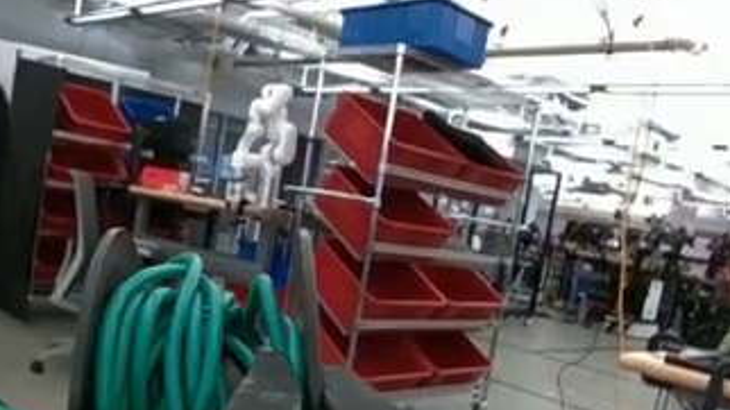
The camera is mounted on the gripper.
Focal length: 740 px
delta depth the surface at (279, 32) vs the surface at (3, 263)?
1.22 meters.

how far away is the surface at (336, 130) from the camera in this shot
3.32 meters.

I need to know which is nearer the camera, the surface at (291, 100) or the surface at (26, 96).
The surface at (291, 100).

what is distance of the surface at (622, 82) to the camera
5.63 meters.

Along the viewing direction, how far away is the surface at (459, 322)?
3.69 meters.

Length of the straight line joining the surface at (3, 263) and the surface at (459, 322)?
2.81 meters.

